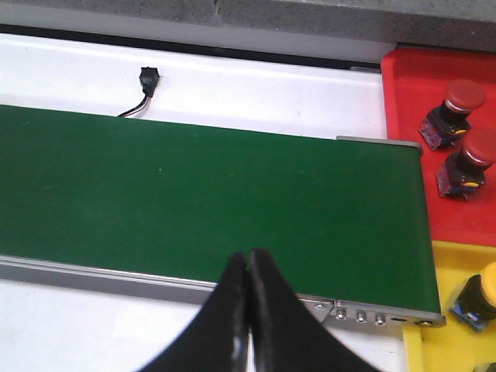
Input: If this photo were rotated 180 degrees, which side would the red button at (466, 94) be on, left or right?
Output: Left.
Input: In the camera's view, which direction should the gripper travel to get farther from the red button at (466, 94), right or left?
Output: Left.
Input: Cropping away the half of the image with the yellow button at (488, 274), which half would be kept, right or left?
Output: Left.
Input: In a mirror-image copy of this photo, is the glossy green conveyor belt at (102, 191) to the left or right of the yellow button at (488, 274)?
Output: Right.
